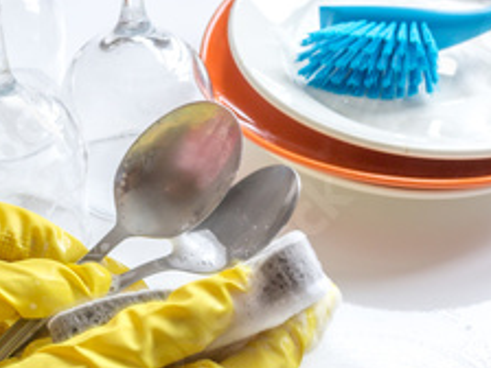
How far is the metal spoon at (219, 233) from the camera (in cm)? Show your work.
Opposite edges: (116, 291), (279, 164)
Real size across the line of sight ≈ 12.5 cm
Apparent size = √((279 - 116)² + (291 - 164)²) = 207 px
Focal length ≈ 1120 px
Distance = focal length · real size / apparent size = 1120 · 12.5 / 207 = 67.6 cm
